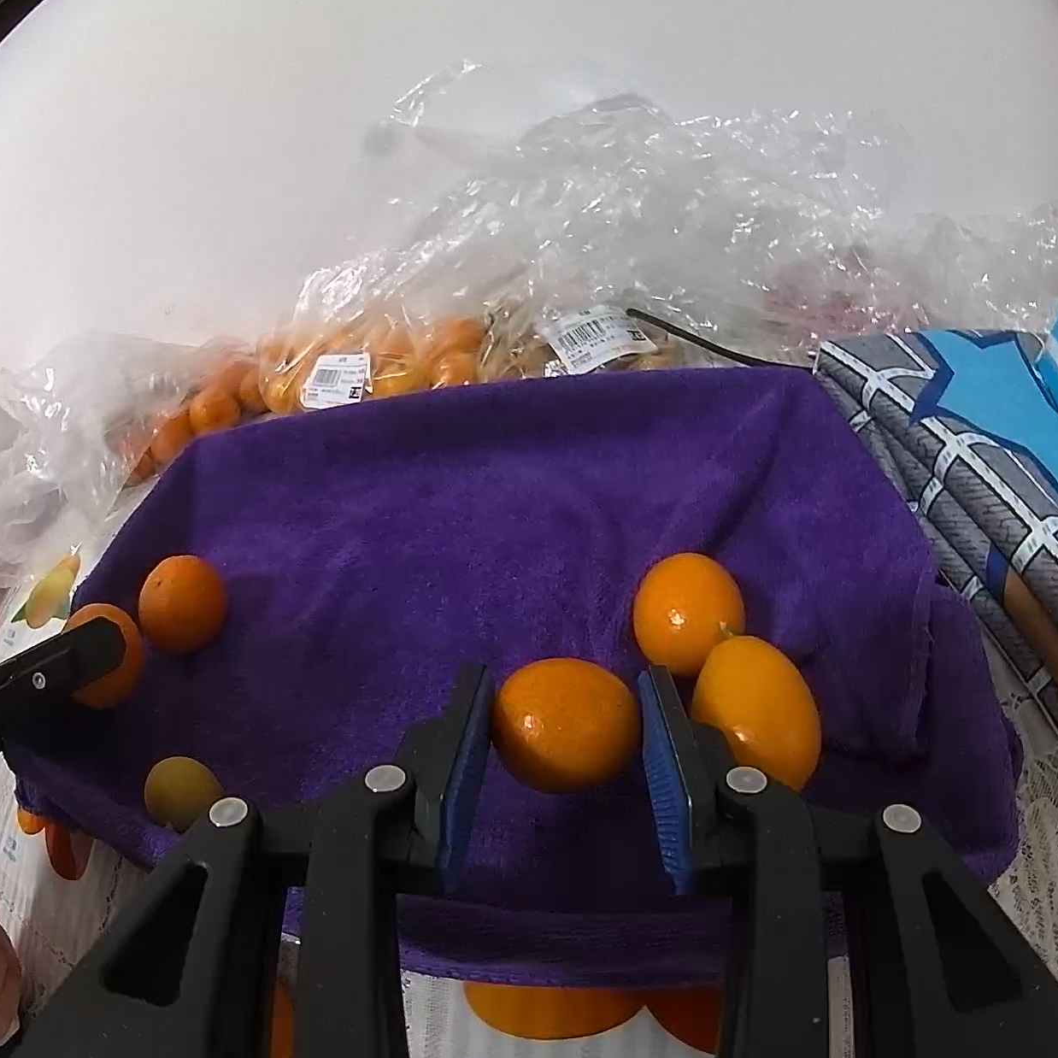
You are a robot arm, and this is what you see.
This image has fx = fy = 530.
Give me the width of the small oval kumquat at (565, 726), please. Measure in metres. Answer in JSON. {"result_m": 0.030}
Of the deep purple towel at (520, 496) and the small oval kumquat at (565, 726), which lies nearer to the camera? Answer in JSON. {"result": "small oval kumquat"}
